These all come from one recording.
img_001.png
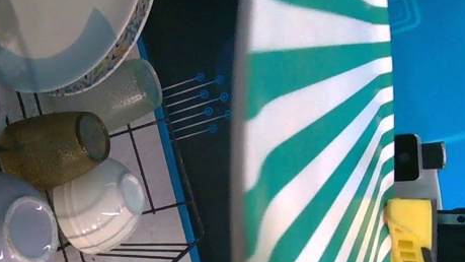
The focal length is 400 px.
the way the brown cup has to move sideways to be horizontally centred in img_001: right.
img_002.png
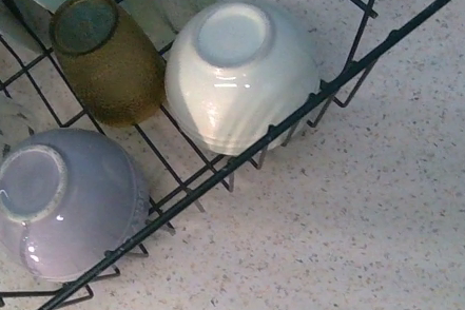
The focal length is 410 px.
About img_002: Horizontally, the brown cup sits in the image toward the left.
